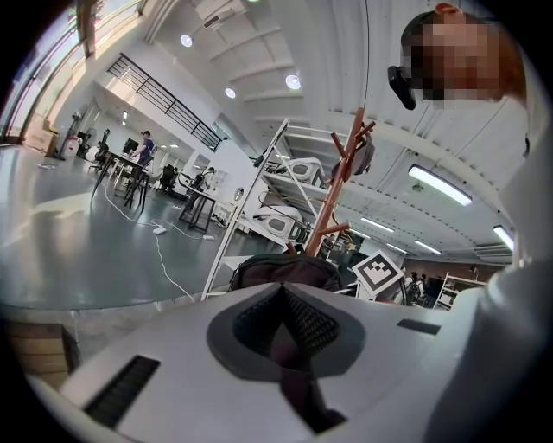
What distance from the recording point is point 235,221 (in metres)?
0.97

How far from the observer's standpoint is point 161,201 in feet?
9.93

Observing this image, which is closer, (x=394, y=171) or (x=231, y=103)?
(x=394, y=171)

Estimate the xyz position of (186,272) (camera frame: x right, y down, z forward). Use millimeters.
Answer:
(-951, 532, 1125)

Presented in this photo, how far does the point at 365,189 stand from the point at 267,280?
3.65m

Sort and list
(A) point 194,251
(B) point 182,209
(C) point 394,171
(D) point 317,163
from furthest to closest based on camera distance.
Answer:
(B) point 182,209 → (C) point 394,171 → (A) point 194,251 → (D) point 317,163

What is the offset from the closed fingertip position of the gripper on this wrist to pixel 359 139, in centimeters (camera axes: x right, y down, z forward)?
(29.0, -35.3, 28.4)

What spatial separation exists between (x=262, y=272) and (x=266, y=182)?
3.208 feet

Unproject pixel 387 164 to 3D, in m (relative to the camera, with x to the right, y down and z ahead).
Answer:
(1.997, -1.023, 1.881)

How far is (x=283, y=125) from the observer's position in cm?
100.3

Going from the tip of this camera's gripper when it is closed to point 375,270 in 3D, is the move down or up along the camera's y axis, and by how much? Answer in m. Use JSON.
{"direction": "down", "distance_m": 0.030}

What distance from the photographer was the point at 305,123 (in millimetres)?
4417

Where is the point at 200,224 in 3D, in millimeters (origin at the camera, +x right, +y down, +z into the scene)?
(-1927, 100, 2911)

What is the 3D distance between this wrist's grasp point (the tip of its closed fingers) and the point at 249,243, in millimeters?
3721

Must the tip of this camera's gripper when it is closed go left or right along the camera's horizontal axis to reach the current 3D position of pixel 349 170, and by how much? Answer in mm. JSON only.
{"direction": "right", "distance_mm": 223}

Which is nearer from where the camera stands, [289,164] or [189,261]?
[289,164]

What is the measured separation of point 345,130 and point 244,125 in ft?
20.76

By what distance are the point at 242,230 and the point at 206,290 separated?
3545 mm

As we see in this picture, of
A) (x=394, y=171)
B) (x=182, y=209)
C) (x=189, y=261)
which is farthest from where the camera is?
(x=182, y=209)

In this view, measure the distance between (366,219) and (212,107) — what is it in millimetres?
8328

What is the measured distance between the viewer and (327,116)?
1545 mm

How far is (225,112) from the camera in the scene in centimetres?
494.6

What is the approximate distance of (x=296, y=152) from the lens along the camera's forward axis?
4.182ft

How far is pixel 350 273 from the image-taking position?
103.6cm

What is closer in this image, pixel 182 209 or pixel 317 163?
pixel 317 163

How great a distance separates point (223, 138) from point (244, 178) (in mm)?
3338

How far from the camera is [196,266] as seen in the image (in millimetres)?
1327
